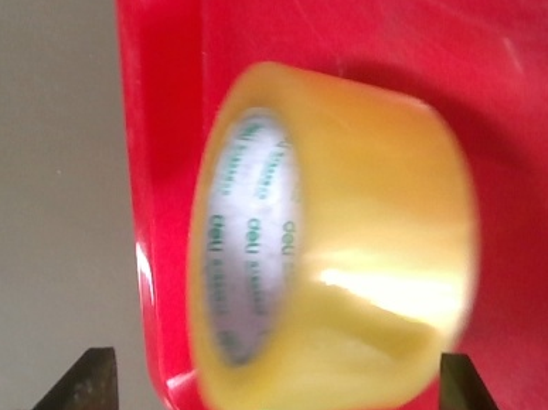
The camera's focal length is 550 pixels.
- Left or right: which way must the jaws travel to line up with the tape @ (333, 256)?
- right
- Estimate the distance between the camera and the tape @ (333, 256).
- 14.6 centimetres
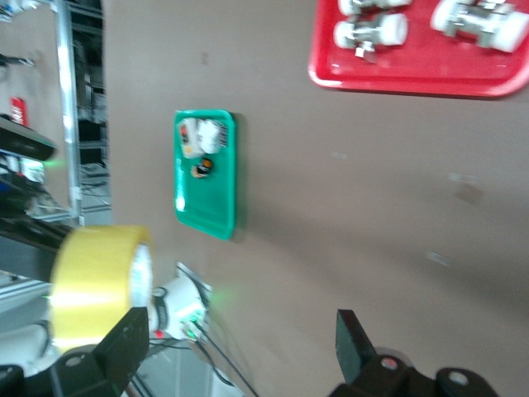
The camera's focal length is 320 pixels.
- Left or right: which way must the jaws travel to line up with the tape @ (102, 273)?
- left
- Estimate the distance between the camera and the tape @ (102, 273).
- 24.8 centimetres
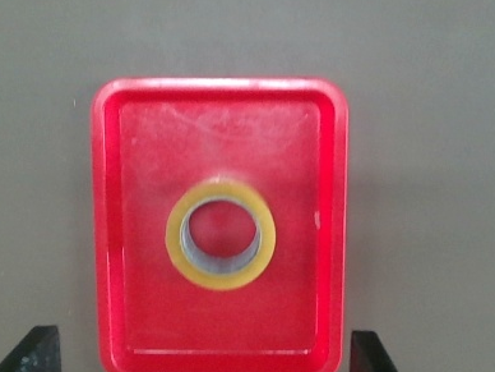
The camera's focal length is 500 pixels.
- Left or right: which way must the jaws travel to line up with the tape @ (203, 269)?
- left
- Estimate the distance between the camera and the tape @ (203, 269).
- 51.2 centimetres
